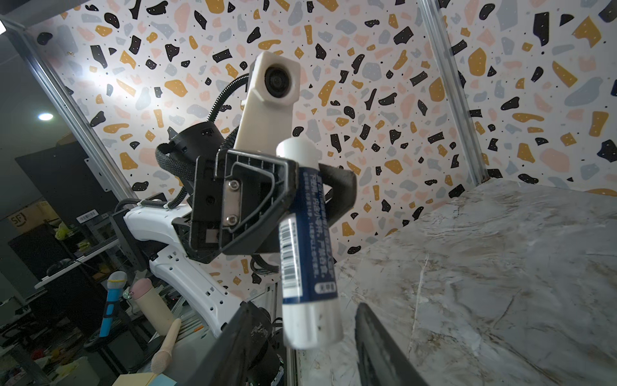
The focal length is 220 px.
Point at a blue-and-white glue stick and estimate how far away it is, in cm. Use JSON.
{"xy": [311, 307], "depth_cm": 8.4}
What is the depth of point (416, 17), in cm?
65.1
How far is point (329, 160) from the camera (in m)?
0.71
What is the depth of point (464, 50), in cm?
61.0
